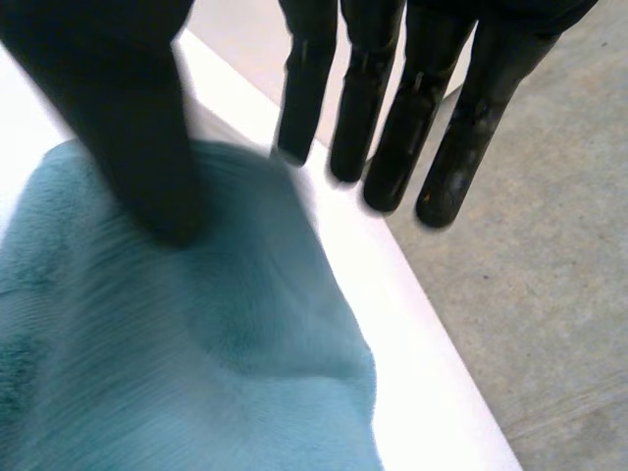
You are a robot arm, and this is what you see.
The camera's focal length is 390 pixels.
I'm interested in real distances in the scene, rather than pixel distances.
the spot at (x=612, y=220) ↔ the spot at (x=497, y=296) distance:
8 in
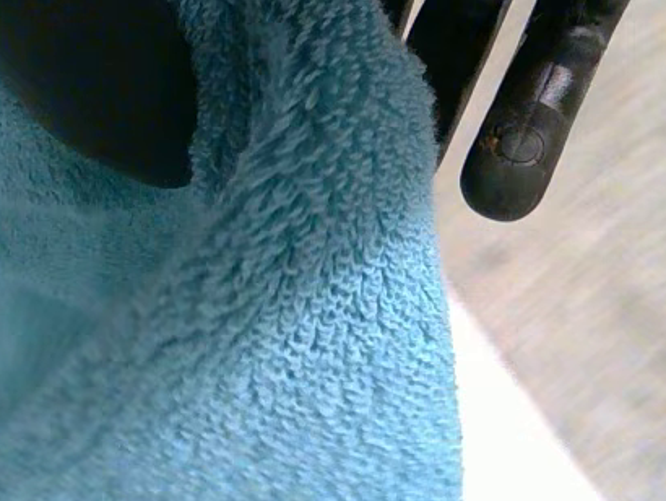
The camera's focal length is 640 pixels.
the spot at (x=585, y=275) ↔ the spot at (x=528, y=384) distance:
5 in
